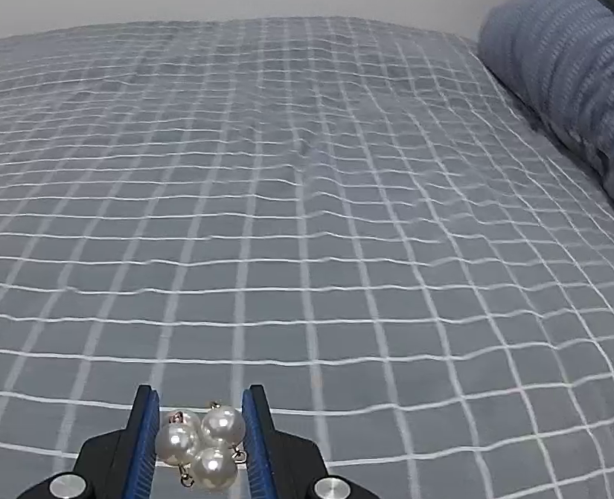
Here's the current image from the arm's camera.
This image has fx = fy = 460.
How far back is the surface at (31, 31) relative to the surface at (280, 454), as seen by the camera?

roughly 87.3 cm

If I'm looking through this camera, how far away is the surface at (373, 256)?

roughly 40.3 cm

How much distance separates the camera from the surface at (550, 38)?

roughly 67.0 cm

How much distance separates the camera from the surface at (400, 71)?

roughly 86.4 cm

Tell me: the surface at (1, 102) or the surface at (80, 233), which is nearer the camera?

the surface at (80, 233)

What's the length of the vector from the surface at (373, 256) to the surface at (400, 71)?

roughly 60.2 cm

